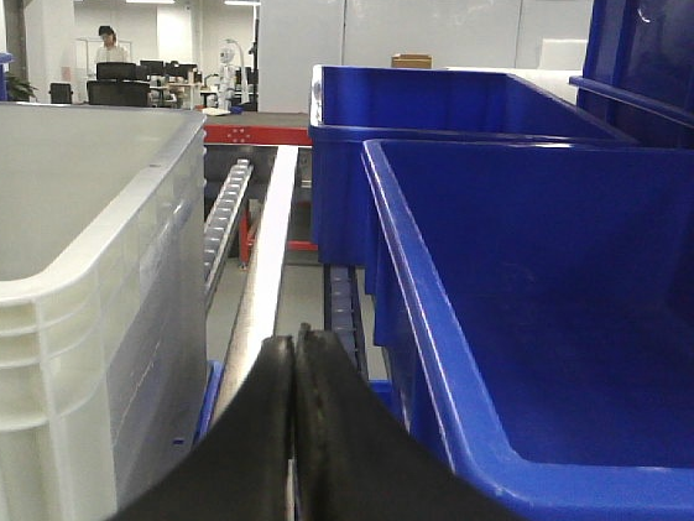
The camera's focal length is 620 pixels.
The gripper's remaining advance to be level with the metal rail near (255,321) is 14.5 in.
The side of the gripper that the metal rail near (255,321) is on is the left.
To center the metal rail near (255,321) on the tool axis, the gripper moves 1.3 in to the left and 8.4 in down.
